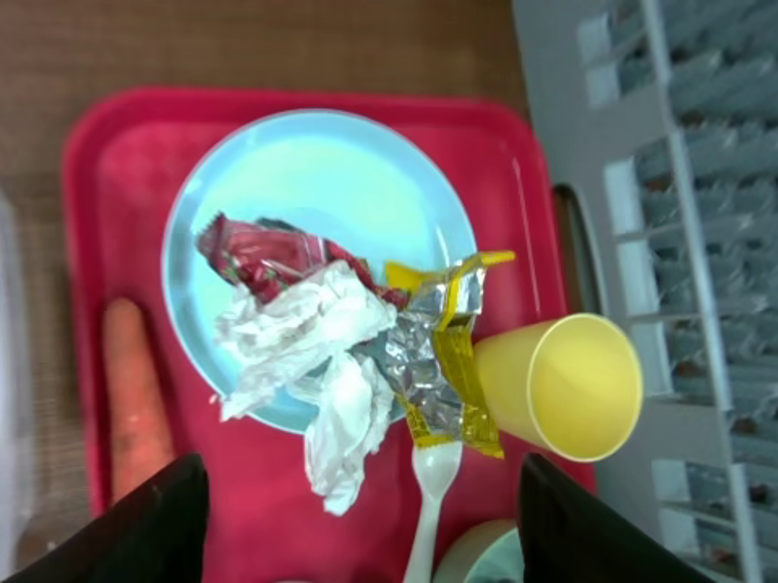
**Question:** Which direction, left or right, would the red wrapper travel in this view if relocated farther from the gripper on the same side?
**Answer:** left

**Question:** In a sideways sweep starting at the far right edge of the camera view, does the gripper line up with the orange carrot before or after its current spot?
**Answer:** after

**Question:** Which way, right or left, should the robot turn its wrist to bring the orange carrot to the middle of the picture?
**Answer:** left

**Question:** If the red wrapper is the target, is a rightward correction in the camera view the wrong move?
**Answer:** yes

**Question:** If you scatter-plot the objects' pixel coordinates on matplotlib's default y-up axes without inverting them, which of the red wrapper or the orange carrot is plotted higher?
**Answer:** the orange carrot

